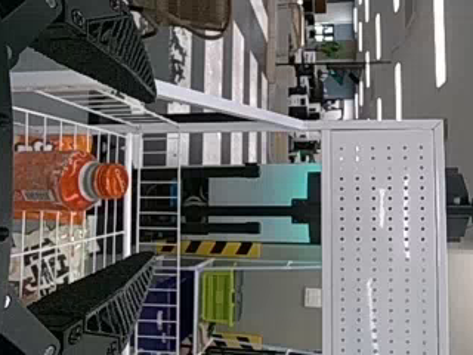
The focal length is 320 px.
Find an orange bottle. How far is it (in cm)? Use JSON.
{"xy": [62, 181], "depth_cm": 31.8}
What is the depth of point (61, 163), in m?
0.322
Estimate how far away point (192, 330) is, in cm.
183.4
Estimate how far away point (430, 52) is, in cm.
432.9
